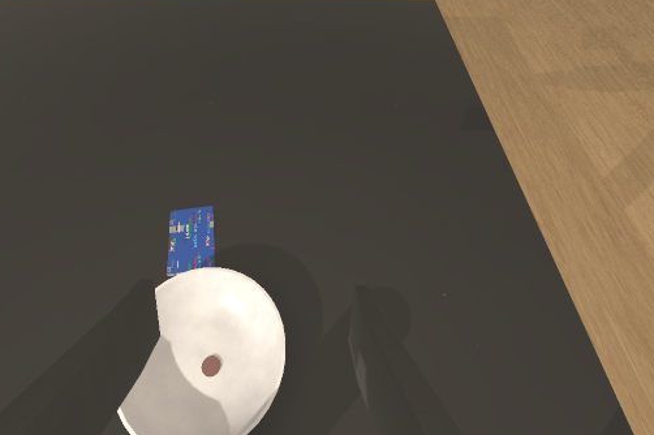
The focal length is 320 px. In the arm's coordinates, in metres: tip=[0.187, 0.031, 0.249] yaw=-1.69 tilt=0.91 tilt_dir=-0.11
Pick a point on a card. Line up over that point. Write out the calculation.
Card: at (190, 240)
Spot straight below the gripper: (275, 364)
Offset right in the image ≈ -0.110 m
Offset up in the image ≈ 0.132 m
Image right, in the arm's axes = (cos(yaw), sin(yaw)) = (cos(-1.69), sin(-1.69)) = (-0.119, -0.993)
Image up, in the arm's axes = (-sin(yaw), cos(yaw)) = (0.993, -0.119)
Move = offset right × image right + offset up × image up = -0.110 × (-0.119, -0.993) + 0.132 × (0.993, -0.119) = (0.144, 0.094) m
New position = tip + move = (0.187, 0.031) + (0.144, 0.094) = (0.331, 0.125) m
Length of the move = √(0.144² + 0.094²) = 0.172 m
Lined up already (within 0.02 m)? 0.172 ≥ 0.02, so no
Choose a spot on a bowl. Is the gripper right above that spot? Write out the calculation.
Bowl: at (176, 378)
Spot straight below the gripper: (275, 364)
Offset right in the image ≈ -0.096 m
Offset up in the image ≈ -0.013 m
Image right, in the arm's axes = (cos(yaw), sin(yaw)) = (cos(-1.69), sin(-1.69)) = (-0.119, -0.993)
Image up, in the arm's axes = (-sin(yaw), cos(yaw)) = (0.993, -0.119)
Move = offset right × image right + offset up × image up = -0.096 × (-0.119, -0.993) + (-0.013) × (0.993, -0.119) = (-0.001, 0.097) m
New position = tip + move = (0.187, 0.031) + (-0.001, 0.097) = (0.186, 0.128) m
Length of the move = √((-0.001)² + 0.097²) = 0.097 m
Lined up (within 0.02 m)? 0.097 ≥ 0.02, so no
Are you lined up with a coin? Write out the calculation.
Coin: at (211, 366)
Spot straight below the gripper: (275, 364)
Offset right in the image ≈ -0.063 m
Offset up in the image ≈ -0.002 m
Image right, in the arm's axes = (cos(yaw), sin(yaw)) = (cos(-1.69), sin(-1.69)) = (-0.119, -0.993)
Image up, in the arm's axes = (-sin(yaw), cos(yaw)) = (0.993, -0.119)
Move = offset right × image right + offset up × image up = -0.063 × (-0.119, -0.993) + (-0.002) × (0.993, -0.119) = (0.006, 0.063) m
New position = tip + move = (0.187, 0.031) + (0.006, 0.063) = (0.193, 0.094) m
Length of the move = √(0.006² + 0.063²) = 0.063 m
Lined up (within 0.02 m)? 0.063 ≥ 0.02, so no
